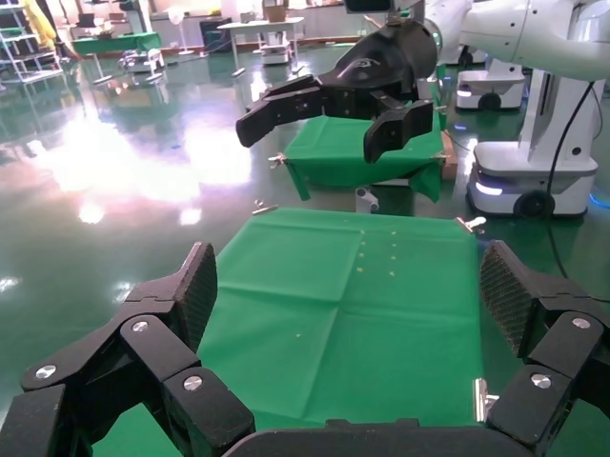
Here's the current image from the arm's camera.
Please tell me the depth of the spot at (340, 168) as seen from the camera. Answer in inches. 61.5 in
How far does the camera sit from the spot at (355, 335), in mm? 759 mm
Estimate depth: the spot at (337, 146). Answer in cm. 163.2 cm
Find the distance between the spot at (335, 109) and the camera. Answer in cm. 34.7 cm
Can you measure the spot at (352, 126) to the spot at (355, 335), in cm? 124.8 cm
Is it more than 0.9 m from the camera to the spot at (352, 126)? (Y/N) Y
